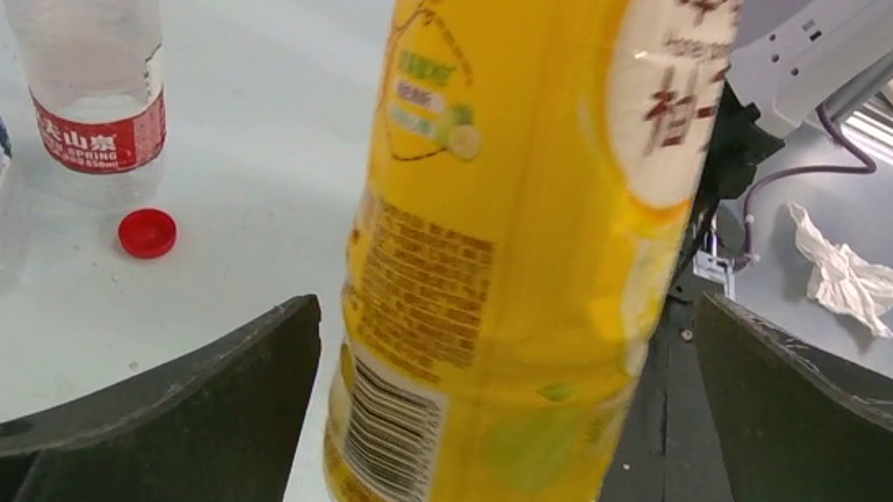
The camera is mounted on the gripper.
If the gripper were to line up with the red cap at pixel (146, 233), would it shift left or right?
Left
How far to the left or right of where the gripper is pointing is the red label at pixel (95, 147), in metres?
Left: 0.232 m
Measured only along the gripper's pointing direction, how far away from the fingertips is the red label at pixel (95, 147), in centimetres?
18.0 cm
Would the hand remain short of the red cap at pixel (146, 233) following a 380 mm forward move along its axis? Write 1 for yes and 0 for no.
0
